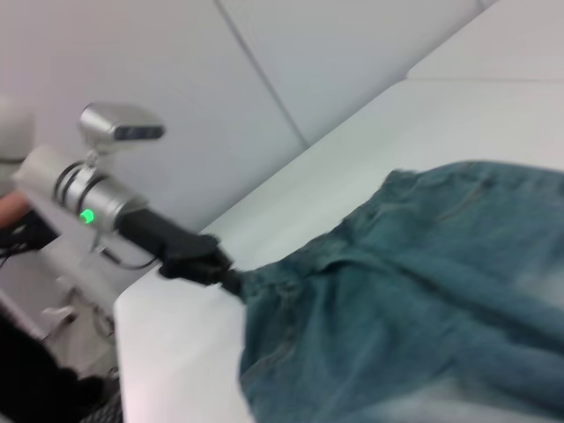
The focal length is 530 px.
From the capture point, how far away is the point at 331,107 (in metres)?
0.891

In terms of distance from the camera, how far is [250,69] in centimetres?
81.9

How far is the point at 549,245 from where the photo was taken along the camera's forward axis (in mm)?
403

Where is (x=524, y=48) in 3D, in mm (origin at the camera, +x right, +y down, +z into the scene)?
(317, -220, 720)

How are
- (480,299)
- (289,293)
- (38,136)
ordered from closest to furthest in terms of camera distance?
1. (480,299)
2. (289,293)
3. (38,136)

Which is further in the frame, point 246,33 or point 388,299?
point 246,33

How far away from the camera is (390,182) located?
1.930ft

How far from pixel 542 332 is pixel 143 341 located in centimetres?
48.8

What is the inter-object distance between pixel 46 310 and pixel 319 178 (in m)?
3.422

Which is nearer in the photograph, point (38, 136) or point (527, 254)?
point (527, 254)

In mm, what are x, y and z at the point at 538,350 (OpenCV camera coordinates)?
(156, 86, 336)

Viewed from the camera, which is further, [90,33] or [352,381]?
[90,33]

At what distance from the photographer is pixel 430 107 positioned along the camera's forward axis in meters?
0.743

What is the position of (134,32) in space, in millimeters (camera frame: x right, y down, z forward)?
(-213, -251, 748)

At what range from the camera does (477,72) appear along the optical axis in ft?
2.448

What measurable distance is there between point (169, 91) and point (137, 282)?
305mm

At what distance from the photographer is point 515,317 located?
1.193ft

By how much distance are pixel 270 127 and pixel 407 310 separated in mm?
501

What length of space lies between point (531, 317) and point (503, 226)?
0.112m

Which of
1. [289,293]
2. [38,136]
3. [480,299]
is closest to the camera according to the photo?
[480,299]

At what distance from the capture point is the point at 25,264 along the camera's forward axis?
3.548 metres

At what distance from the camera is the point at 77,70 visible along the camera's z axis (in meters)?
0.738

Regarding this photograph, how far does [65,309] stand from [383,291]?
370.7 centimetres
